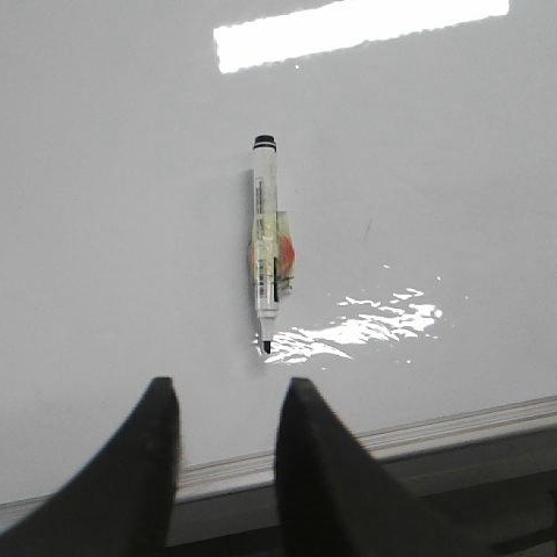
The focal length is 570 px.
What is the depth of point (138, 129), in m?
0.395
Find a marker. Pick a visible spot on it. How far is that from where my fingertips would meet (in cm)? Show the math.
Where the fingertips would meet: at (228, 418), depth ≈ 11.6 cm
Marker: at (265, 232), depth ≈ 35.6 cm
Ahead = object depth - fingertip depth = 35.6 - 11.6 = 24.0 cm
Right of the fingertips ≈ 2.2 cm
Down from the fingertips ≈ -4.7 cm
Straight-line distance = √(ahead² + right² + down²) = √(24.0² + 2.2² + (-4.7)²) = 24.6 cm
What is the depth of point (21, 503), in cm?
34.4
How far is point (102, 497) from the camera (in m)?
0.072
